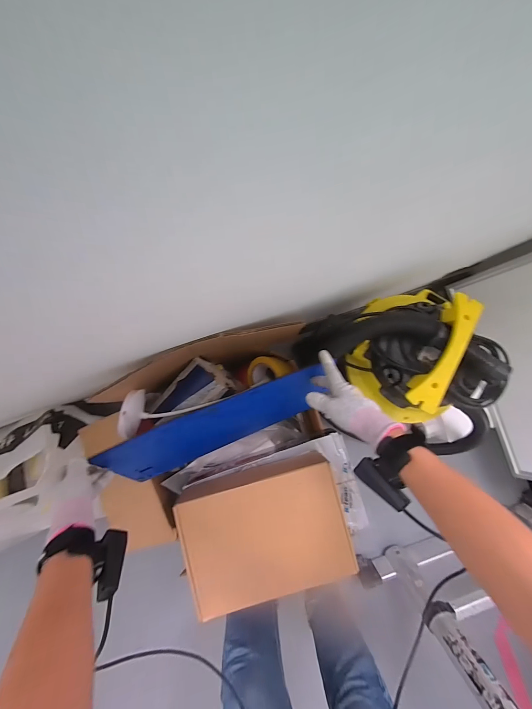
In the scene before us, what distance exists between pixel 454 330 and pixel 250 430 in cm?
40.1

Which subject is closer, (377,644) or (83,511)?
(83,511)

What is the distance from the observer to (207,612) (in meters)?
0.465

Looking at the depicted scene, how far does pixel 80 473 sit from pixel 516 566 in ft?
1.632

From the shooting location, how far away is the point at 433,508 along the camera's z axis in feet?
0.971

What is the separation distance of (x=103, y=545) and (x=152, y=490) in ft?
0.800

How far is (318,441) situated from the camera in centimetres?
59.1

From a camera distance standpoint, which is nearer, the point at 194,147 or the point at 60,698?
the point at 60,698

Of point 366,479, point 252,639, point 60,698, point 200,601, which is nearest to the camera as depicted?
point 60,698

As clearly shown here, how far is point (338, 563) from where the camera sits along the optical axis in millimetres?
483

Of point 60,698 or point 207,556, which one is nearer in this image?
point 60,698

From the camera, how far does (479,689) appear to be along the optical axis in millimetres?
592

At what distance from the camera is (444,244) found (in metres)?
0.803

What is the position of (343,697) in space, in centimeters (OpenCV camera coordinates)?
(13.3, 59.2, 50.0)

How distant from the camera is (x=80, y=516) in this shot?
38.7 centimetres

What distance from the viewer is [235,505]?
1.659 feet

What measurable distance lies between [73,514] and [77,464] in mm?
67

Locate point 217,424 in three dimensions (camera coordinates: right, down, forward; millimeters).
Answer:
(-92, 133, 550)

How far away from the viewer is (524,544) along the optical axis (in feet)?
0.748

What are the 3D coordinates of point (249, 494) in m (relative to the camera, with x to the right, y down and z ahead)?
(-0.029, 0.246, 0.510)

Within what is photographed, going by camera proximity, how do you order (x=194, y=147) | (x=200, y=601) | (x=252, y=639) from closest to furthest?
(x=200, y=601), (x=252, y=639), (x=194, y=147)

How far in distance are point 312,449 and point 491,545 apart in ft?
1.194

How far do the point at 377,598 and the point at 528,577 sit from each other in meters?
0.820
